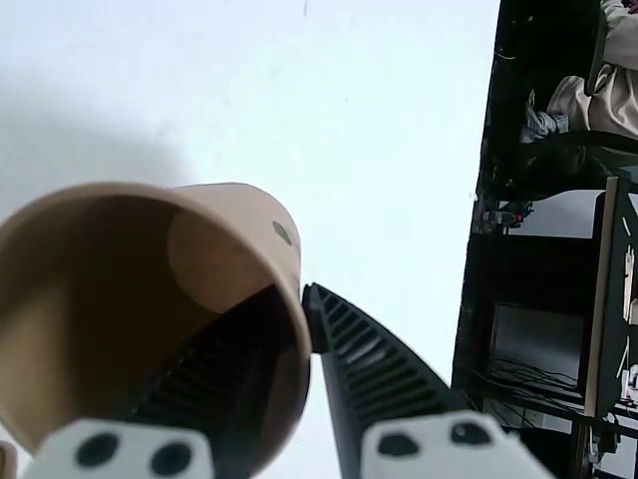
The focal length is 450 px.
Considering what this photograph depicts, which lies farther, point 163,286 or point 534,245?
point 534,245

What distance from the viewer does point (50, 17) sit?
0.493ft

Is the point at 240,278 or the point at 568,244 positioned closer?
the point at 240,278

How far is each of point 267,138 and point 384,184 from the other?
103mm

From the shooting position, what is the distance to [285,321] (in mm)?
119

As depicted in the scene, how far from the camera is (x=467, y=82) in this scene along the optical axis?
38.9cm

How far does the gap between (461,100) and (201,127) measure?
259 millimetres

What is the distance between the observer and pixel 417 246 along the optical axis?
13.14 inches

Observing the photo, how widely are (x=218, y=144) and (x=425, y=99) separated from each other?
19.2 centimetres

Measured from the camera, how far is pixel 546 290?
1.229m

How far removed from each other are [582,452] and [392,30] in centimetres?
105.2

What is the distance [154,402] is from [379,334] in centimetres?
5.1

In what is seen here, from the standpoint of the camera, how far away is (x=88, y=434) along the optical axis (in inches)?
2.95

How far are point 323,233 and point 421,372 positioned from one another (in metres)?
0.165

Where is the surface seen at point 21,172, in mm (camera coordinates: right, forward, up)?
(-99, 146, 22)

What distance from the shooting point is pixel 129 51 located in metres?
0.171

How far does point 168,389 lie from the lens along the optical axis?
3.56 inches

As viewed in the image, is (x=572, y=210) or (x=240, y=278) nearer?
(x=240, y=278)

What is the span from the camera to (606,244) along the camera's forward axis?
982 mm

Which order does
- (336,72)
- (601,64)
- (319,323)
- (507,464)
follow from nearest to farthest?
(507,464) < (319,323) < (336,72) < (601,64)

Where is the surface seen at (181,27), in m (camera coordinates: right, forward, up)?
(-0.061, 0.187, 0.088)

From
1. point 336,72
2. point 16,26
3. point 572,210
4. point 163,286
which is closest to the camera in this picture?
point 16,26

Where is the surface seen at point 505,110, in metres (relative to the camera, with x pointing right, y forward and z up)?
(0.498, 1.273, 0.366)
